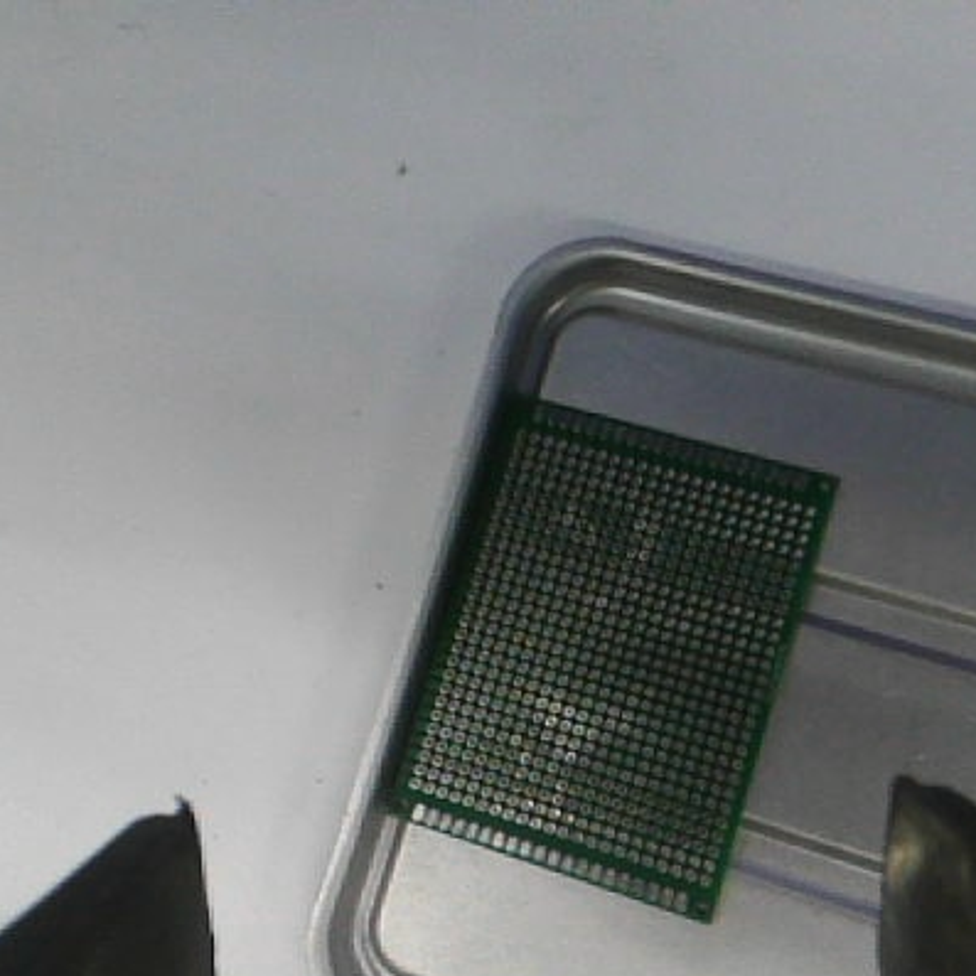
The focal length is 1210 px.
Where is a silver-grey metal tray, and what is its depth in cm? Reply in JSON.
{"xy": [923, 345], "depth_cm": 21.4}
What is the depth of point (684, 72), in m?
0.231
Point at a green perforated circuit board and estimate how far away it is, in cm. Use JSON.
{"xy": [620, 655], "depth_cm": 21.7}
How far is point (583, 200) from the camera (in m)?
0.232
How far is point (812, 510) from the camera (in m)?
0.215
